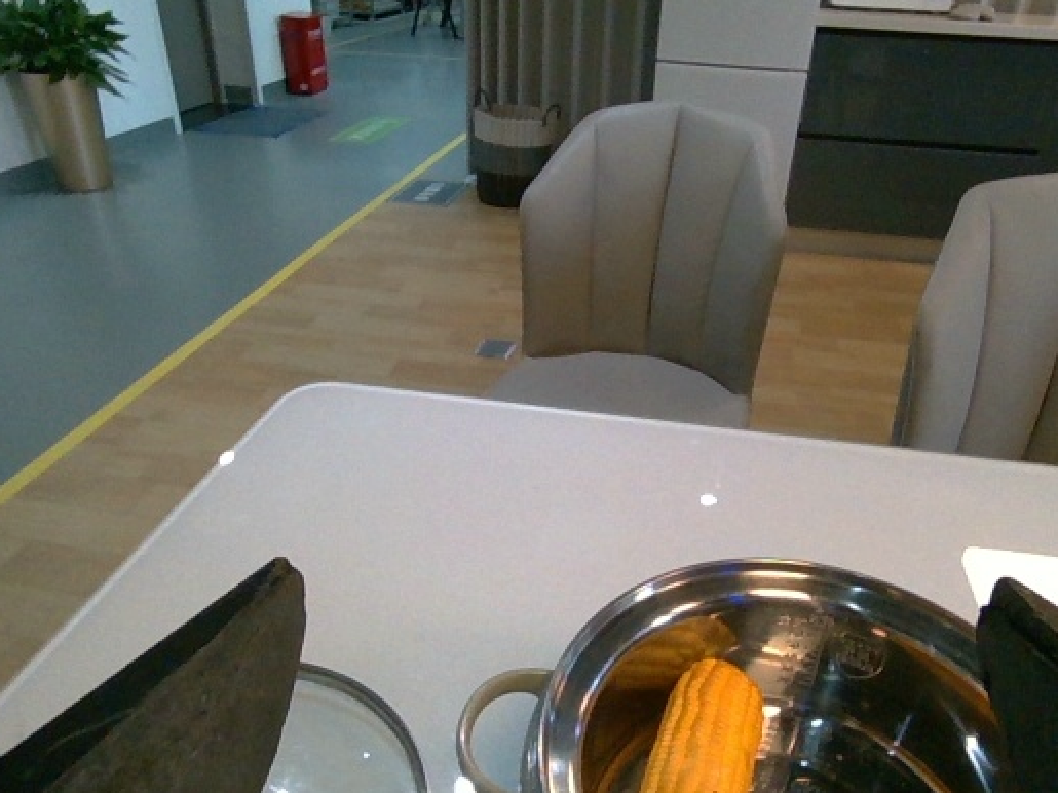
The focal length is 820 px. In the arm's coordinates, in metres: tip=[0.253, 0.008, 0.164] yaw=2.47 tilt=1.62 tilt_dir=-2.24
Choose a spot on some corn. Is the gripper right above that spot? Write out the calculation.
Corn: pixel (695, 779)
Going straight down, the gripper lands: below the picture
Error right in the picture: about 0.055 m
Error up in the picture: about 0.165 m
Picture right, in the arm's axes = (cos(yaw), sin(yaw)) = (cos(2.47), sin(2.47)) = (-0.783, 0.622)
Picture up, in the arm's axes = (-sin(yaw), cos(yaw)) = (-0.622, -0.783)
Move = error right * picture right + error up * picture up = 0.055 * (-0.783, 0.622) + 0.165 * (-0.622, -0.783) = (-0.146, -0.095) m
Target = tip + move = (0.253, 0.008) + (-0.146, -0.095) = (0.107, -0.087) m
Length of the move = sqrt((-0.146)^2 + (-0.095)^2) = 0.174 m
Lined up (within 0.02 m)? 0.174 >= 0.02, so no
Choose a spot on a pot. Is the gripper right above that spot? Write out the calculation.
Pot: pixel (771, 584)
Going straight down, the gripper lands: below the picture
Error right in the picture: about 0.104 m
Error up in the picture: about 0.259 m
Picture right, in the arm's axes = (cos(yaw), sin(yaw)) = (cos(2.47), sin(2.47)) = (-0.783, 0.622)
Picture up, in the arm's axes = (-sin(yaw), cos(yaw)) = (-0.622, -0.783)
Move = error right * picture right + error up * picture up = 0.104 * (-0.783, 0.622) + 0.259 * (-0.622, -0.783) = (-0.243, -0.138) m
Target = tip + move = (0.253, 0.008) + (-0.243, -0.138) = (0.010, -0.130) m
Length of the move = sqrt((-0.243)^2 + (-0.138)^2) = 0.279 m
Lined up (within 0.02 m)? 0.279 >= 0.02, so no
